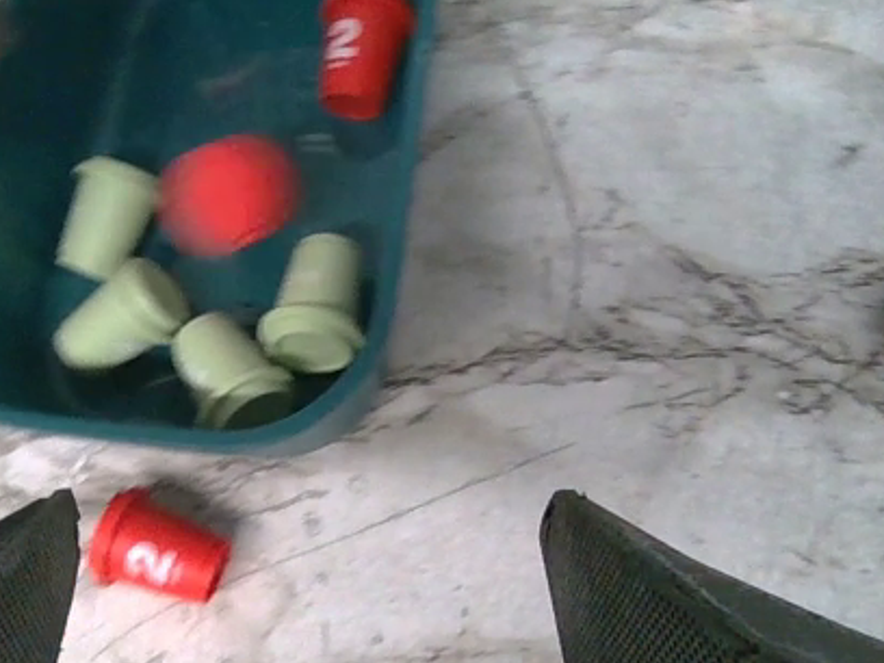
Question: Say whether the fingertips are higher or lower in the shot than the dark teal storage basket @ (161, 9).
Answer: The fingertips are lower in the shot.

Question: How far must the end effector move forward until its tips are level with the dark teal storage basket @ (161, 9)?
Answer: Something like 11.9 in.

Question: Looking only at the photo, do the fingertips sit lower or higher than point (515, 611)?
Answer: The fingertips are higher in the photo.

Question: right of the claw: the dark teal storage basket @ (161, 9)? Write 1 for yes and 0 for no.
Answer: 0

